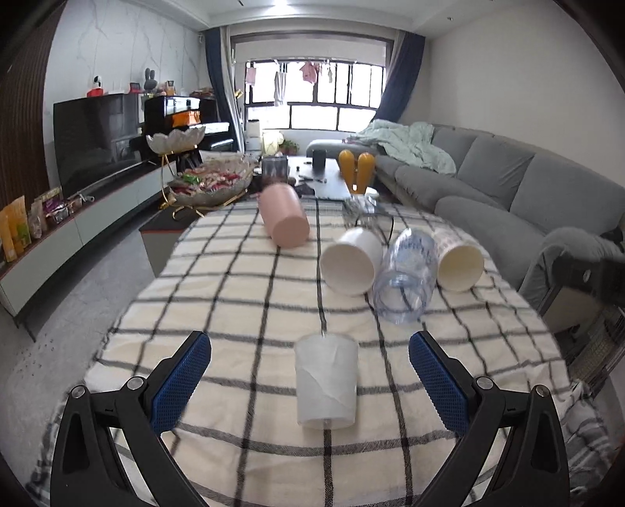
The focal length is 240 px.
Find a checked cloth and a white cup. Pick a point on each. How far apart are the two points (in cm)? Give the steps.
Checked cloth: pixel (242, 296), depth: about 27.0 cm
White cup: pixel (350, 261), depth: about 26.3 cm
Offset across the image: about 12.9 cm
Depth offset = 27.0 - 26.3 = 0.7 cm
Total distance = sqrt(offset across the image^2 + depth offset^2) = sqrt(12.9^2 + 0.7^2) = 12.9 cm
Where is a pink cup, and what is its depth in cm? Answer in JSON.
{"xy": [284, 220], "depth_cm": 33.3}
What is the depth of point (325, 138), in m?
4.194
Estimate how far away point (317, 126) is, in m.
4.083
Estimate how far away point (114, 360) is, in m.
0.170
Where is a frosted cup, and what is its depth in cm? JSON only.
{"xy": [326, 384], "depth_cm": 14.1}
